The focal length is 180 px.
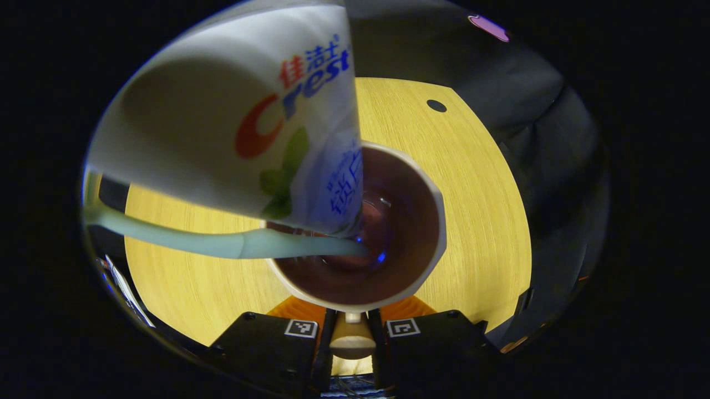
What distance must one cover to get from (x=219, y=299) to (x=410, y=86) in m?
0.770

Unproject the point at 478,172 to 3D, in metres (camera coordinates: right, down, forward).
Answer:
(0.283, -0.083, 0.320)

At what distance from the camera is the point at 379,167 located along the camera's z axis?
0.108 m

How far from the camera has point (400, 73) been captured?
356mm

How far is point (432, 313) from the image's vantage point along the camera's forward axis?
6.8 cm

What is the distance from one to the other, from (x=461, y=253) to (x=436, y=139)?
0.906 ft

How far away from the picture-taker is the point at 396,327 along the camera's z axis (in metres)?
0.062

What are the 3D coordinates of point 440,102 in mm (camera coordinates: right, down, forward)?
(251, -332, 381)

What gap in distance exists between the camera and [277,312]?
0.073 metres

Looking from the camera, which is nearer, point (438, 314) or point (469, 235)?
point (438, 314)

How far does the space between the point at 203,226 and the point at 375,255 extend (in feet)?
1.193

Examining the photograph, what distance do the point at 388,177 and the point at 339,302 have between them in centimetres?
8.9

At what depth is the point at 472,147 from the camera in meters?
0.340

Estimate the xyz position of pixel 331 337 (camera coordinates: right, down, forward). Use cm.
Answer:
(-1.0, 7.4, 6.2)

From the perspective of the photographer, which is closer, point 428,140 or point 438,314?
point 438,314

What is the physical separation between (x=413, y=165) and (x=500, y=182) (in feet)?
1.293

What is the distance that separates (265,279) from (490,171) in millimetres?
533

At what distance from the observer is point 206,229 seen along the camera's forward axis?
274 mm

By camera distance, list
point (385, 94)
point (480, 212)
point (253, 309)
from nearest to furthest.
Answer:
point (253, 309) → point (480, 212) → point (385, 94)

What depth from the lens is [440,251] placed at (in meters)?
0.078

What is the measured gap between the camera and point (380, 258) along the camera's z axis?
0.472ft

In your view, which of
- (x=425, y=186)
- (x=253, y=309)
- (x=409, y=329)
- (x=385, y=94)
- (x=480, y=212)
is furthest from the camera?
(x=385, y=94)
